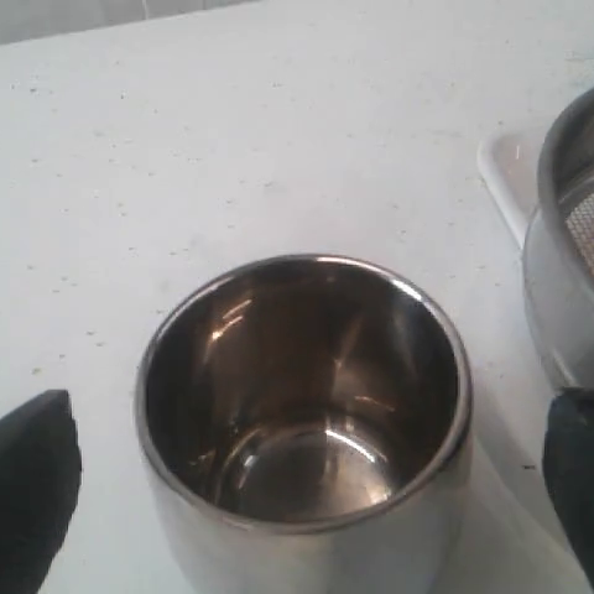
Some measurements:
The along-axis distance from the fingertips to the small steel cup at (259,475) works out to 5.2 cm.
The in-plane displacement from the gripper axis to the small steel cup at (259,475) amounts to 1.6 cm left and 5.3 cm down.
